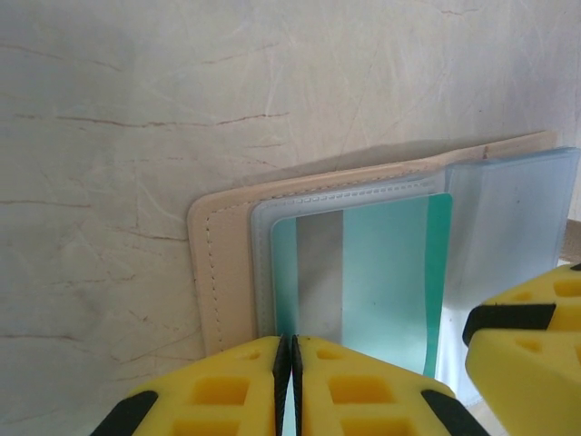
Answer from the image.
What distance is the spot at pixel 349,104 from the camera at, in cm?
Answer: 8.9 cm
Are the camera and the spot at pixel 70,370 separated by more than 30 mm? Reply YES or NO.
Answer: YES
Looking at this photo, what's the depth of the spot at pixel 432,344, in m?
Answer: 0.128 m
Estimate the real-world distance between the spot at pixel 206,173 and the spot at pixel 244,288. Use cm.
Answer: 3.0 cm
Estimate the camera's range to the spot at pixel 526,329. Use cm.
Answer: 10.2 cm
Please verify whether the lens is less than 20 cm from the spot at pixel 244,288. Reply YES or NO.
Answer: YES
